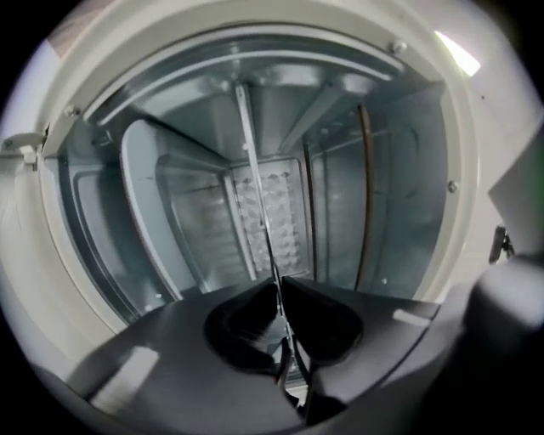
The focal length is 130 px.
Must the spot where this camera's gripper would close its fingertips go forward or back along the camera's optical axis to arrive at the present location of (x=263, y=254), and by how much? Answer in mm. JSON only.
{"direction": "forward", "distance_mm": 185}

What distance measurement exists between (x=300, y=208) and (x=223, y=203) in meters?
0.158

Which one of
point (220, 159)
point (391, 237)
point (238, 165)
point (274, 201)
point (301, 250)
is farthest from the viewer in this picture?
point (301, 250)

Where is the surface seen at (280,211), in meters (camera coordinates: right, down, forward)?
(0.013, -0.009, 0.272)

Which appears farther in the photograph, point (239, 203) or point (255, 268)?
point (255, 268)

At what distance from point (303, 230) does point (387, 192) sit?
0.706ft

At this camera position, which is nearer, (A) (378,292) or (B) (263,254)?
(A) (378,292)

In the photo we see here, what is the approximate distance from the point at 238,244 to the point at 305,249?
0.158 meters

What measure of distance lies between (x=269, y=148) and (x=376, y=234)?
17.6 centimetres

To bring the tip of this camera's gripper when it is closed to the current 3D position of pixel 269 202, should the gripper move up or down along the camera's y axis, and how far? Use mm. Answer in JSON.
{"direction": "up", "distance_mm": 81}

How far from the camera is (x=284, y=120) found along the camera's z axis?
11.1 centimetres

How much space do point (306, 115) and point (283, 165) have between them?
15.9 centimetres

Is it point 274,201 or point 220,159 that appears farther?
point 274,201

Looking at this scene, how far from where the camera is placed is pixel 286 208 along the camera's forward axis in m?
0.272

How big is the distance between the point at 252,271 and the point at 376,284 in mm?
263

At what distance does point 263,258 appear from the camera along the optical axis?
299 millimetres

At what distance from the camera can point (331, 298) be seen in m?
0.061

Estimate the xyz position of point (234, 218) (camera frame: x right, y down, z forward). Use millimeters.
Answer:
(-82, 6, 256)

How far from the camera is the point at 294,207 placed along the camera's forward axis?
0.895 ft

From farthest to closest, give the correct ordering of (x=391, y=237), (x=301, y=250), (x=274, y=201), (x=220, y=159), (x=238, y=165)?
(x=301, y=250) → (x=274, y=201) → (x=238, y=165) → (x=220, y=159) → (x=391, y=237)

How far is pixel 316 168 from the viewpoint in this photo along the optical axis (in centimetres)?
19.6

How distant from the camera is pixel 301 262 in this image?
0.312m

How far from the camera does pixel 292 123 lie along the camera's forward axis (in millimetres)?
116

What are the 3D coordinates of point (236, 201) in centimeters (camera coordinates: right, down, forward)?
(-7.6, -2.9, 25.2)

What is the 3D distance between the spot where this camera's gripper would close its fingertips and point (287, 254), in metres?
0.198

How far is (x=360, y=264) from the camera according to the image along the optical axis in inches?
4.54

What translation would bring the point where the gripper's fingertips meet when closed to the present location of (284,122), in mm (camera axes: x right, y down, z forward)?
(2, -150, 5)
